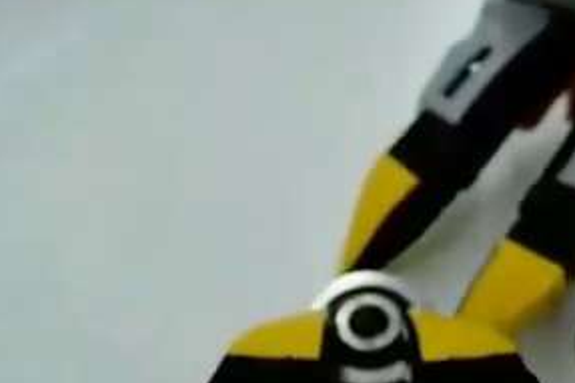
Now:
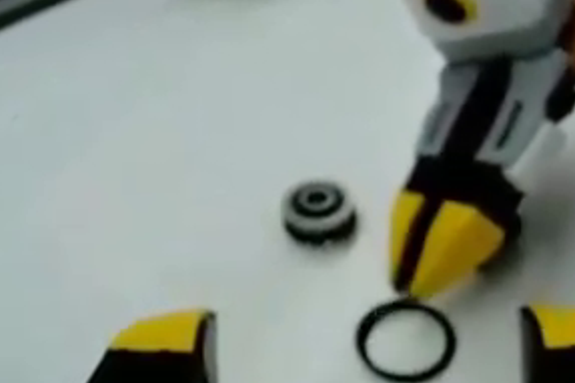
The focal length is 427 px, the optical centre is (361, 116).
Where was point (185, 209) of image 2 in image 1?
[143, 307]
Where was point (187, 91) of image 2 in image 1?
[148, 79]
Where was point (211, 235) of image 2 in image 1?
[189, 364]
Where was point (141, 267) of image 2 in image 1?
out of view
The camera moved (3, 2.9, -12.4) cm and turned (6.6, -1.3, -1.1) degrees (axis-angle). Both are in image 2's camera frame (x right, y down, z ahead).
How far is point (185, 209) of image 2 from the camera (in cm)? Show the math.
Same point in image 1: (143, 307)
Lens distortion: too large to triangulate
Depth by eye ≈ 25.8 cm
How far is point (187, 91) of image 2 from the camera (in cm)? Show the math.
Same point in image 1: (148, 79)
Lens distortion: too large to triangulate
Depth by eye ≈ 40.7 cm
